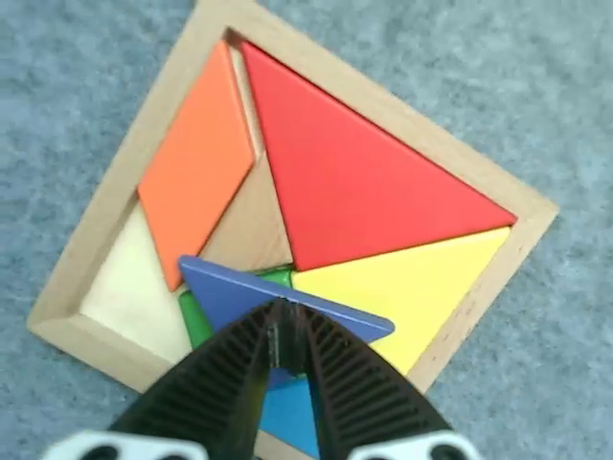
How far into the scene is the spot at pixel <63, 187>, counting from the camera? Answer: 13.6 cm
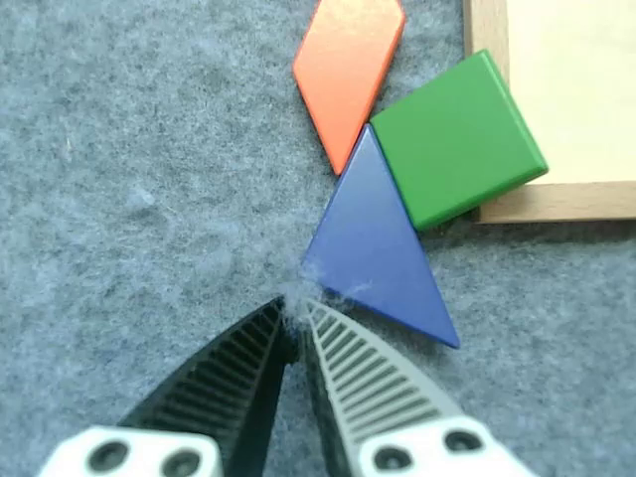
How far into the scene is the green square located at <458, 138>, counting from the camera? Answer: 11.5 cm
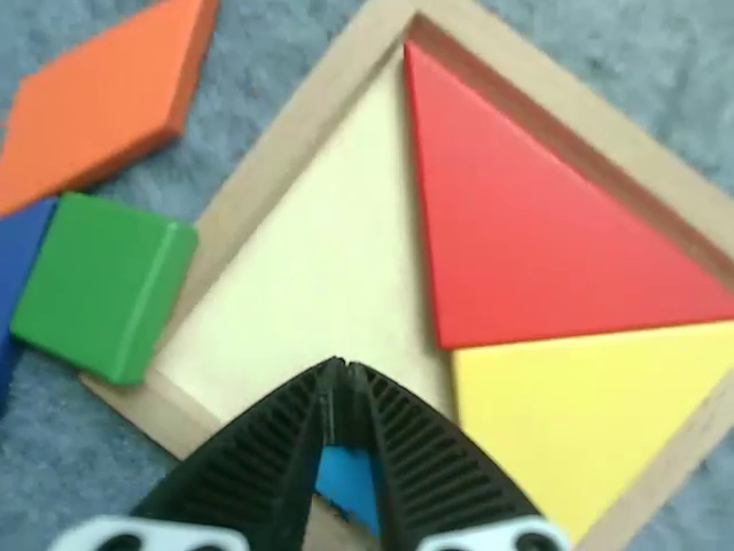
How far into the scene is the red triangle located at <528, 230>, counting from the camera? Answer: 11.1 cm
